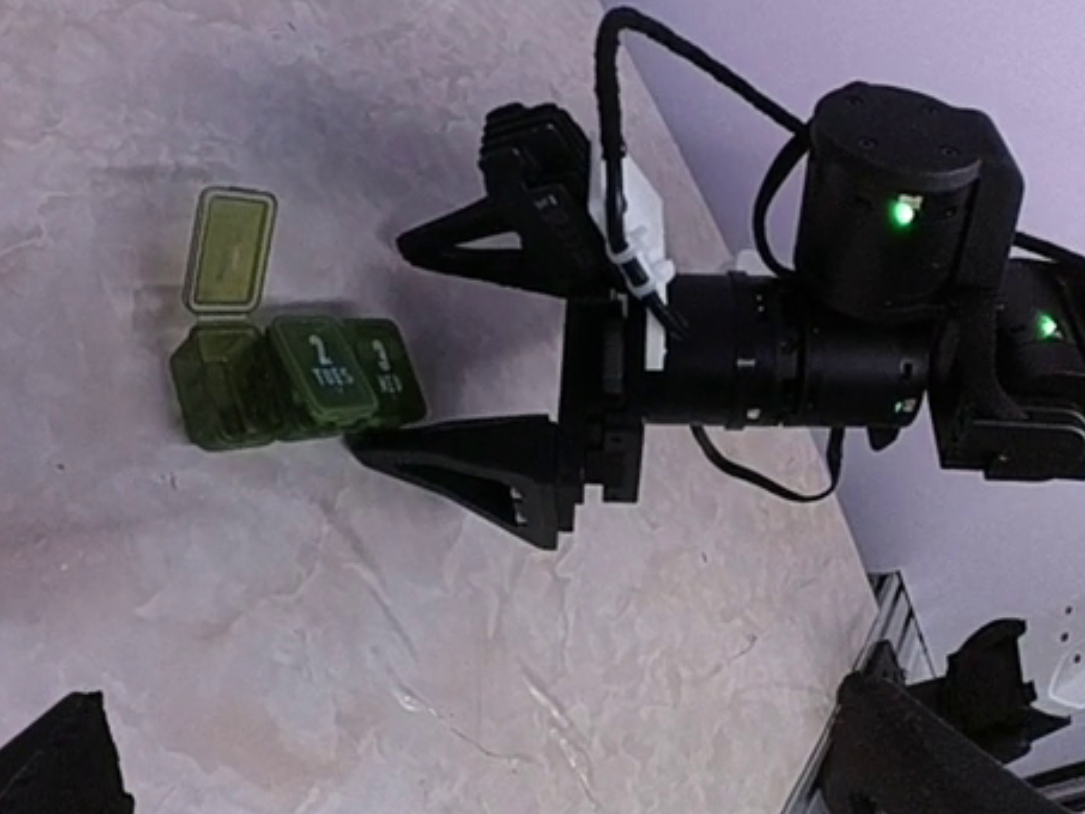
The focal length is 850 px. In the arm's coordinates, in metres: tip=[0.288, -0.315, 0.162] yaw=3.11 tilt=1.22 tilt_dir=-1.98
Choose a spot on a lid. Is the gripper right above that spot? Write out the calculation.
Lid: at (219, 276)
Spot straight below the gripper: (59, 765)
Offset right in the picture ≈ 0.021 m
Offset up in the picture ≈ 0.162 m
Picture right, in the arm's axes = (cos(yaw), sin(yaw)) = (cos(3.11), sin(3.11)) = (-1.000, 0.032)
Picture up, in the arm's axes = (-sin(yaw), cos(yaw)) = (-0.032, -1.000)
Move = offset right * picture right + offset up * picture up = 0.021 * (-1.000, 0.032) + 0.162 * (-0.032, -1.000) = (-0.026, -0.161) m
New position = tip + move = (0.288, -0.315) + (-0.026, -0.161) = (0.262, -0.476) m
Distance to move = sqrt((-0.026)^2 + (-0.161)^2) = 0.163 m
Lined up (within 0.02 m)? 0.163 >= 0.02, so no
